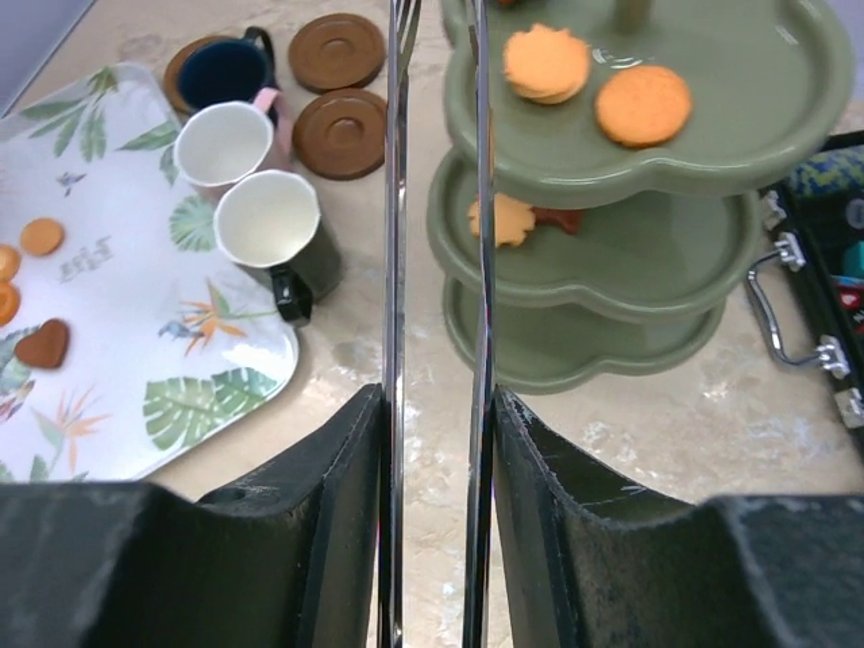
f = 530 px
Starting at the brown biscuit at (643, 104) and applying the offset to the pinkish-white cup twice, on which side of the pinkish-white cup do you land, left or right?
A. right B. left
B.
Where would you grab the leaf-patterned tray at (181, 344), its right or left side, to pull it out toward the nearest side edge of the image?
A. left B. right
A.
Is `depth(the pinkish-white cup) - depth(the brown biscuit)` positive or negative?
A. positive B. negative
A.
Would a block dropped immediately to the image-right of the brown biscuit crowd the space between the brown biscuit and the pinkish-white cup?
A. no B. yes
A.
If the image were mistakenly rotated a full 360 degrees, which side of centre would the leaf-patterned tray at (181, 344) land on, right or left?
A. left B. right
A.
